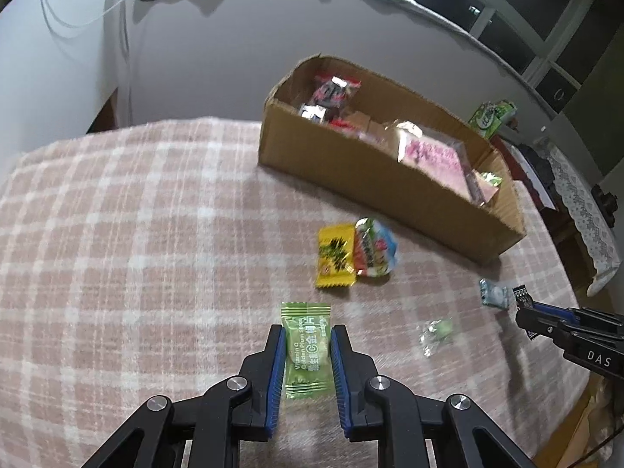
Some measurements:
If detections are sorted by top-left-origin y in ascending order, which comes first, the yellow packet at 335,239 or the green candy packet at 304,321? Format: JSON
Answer: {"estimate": "the yellow packet"}
A gripper starting at the camera moves straight at a fixed speed. Which of the yellow packet at 335,239 or the green candy packet at 304,321 takes more time to reach? Format: JSON
Answer: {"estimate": "the yellow packet"}
Which of the green candy packet at 304,321 or the yellow packet at 335,239 survives longer if the picture is cropped downward from its top? Format: JSON
Answer: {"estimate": "the green candy packet"}
